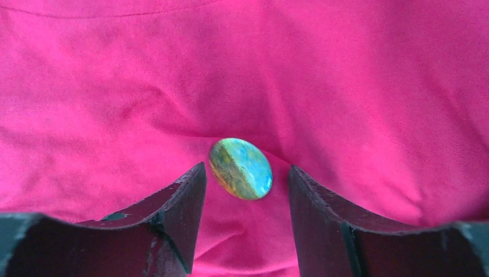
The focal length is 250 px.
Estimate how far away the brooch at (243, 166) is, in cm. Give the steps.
Physical size ≈ 3.0 cm
Edge pixels: (222, 185), (261, 152)
Size in pixels = √((261 - 222)² + (185 - 152)²) = 51 px
Distance = focal length · physical size / size in pixels = 250 · 3.0 / 51 = 14.7 cm
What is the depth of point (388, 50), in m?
0.126
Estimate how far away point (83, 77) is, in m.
0.146
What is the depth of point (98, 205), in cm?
17.0
